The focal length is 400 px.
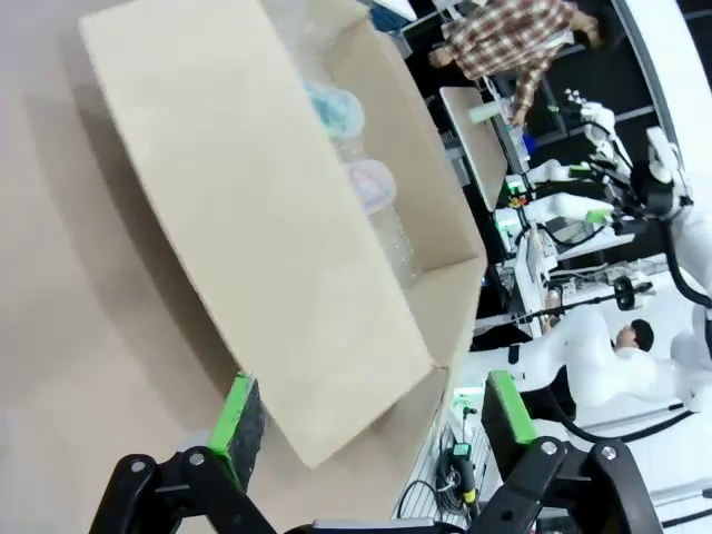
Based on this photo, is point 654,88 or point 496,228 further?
point 654,88

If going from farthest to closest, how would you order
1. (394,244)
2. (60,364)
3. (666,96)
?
(666,96), (394,244), (60,364)

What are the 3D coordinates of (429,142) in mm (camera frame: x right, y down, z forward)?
(95, -166, 490)

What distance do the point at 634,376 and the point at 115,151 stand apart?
996 mm

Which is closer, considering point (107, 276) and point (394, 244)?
point (107, 276)

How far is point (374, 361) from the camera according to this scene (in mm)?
284

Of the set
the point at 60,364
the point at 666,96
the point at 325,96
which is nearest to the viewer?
the point at 60,364

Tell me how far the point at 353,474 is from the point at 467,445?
58.9cm

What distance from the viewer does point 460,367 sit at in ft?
1.207

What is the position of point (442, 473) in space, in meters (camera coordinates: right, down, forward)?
(0.190, 0.438, 0.797)

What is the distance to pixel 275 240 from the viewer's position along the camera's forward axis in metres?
0.248

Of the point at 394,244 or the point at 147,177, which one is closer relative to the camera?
the point at 147,177

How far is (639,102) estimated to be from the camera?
328.9 cm

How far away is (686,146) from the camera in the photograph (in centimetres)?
317.7

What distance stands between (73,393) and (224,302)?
0.347 feet

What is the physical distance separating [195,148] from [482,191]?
1740mm

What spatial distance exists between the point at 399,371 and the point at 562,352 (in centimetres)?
69.7

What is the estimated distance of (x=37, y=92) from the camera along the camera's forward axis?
185 millimetres

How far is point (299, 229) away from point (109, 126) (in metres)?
0.157

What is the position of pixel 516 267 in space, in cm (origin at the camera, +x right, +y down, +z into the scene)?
(85.5, -2.9, 202.9)

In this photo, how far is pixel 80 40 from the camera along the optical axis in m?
0.215

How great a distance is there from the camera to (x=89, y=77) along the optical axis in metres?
0.222

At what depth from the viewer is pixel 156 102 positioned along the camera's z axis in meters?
0.209
